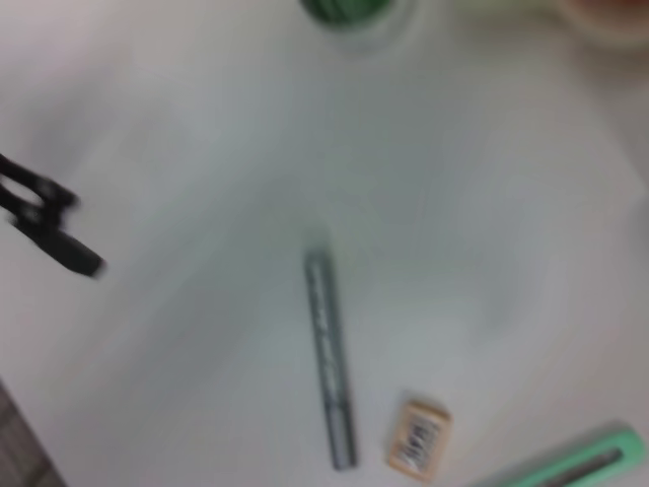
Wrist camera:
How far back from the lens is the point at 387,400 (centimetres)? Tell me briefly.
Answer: 30.8 cm.
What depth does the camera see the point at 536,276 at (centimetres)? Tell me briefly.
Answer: About 29.7 cm from the camera.
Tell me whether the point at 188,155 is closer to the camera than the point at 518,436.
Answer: No
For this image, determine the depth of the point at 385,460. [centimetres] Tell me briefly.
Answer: 30.2 cm.
